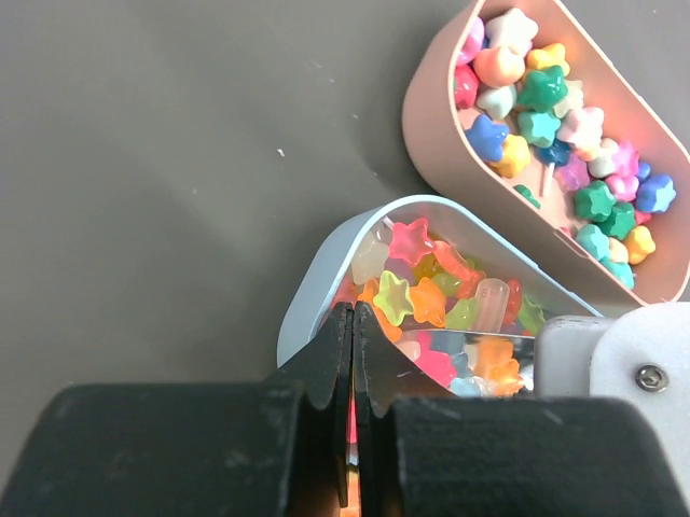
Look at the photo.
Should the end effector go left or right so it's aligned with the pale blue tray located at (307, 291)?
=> I'm going with left.
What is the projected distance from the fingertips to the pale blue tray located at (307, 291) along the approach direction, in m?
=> Close to 0.013 m.
